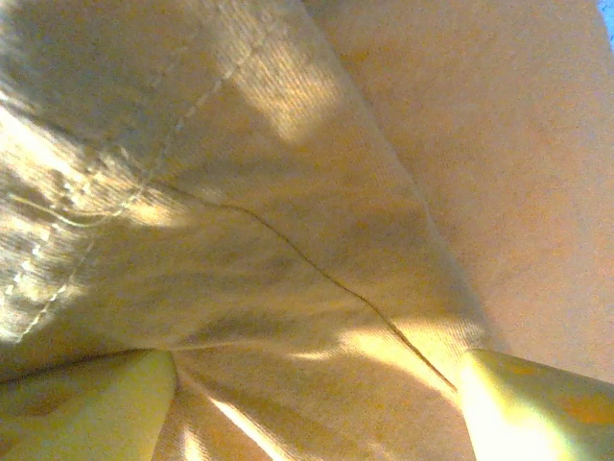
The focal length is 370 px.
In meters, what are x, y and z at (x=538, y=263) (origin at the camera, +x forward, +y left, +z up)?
(0.129, -0.081, -0.012)

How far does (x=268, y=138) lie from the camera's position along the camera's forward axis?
85 millimetres

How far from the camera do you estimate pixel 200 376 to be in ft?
0.312

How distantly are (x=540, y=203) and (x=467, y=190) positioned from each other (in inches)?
1.24

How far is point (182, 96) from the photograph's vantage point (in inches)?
3.04

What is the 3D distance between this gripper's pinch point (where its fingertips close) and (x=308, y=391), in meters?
0.017

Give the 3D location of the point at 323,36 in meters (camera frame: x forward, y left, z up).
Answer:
(0.082, -0.004, 0.043)

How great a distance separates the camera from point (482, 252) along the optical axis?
11.9 centimetres

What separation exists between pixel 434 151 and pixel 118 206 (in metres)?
0.081

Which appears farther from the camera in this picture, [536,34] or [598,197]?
[598,197]

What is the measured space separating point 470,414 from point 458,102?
0.081 metres

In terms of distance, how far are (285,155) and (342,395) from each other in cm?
7.2

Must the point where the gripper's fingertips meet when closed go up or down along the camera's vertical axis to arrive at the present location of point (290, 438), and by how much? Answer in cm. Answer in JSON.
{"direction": "down", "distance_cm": 2.4}

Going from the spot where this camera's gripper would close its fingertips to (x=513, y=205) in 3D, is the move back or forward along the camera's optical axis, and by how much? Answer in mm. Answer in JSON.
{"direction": "forward", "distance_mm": 26}

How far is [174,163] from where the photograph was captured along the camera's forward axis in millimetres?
78

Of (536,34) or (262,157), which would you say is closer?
(262,157)

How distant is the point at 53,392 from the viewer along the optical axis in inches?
2.81

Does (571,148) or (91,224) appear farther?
(571,148)

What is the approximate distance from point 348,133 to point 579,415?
7.3cm

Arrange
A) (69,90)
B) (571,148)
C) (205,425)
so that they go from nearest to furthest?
(69,90) → (205,425) → (571,148)

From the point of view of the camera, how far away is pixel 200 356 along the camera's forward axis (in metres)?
0.095

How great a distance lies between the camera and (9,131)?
0.069m

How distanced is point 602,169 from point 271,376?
13.0 centimetres

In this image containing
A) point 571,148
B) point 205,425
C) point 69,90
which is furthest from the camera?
point 571,148

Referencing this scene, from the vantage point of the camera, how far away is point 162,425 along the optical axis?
0.094 m

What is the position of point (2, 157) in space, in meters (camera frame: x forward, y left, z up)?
(0.069, 0.057, 0.013)

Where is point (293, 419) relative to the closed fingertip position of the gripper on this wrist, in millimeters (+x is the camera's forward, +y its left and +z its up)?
(12, 5, -19)
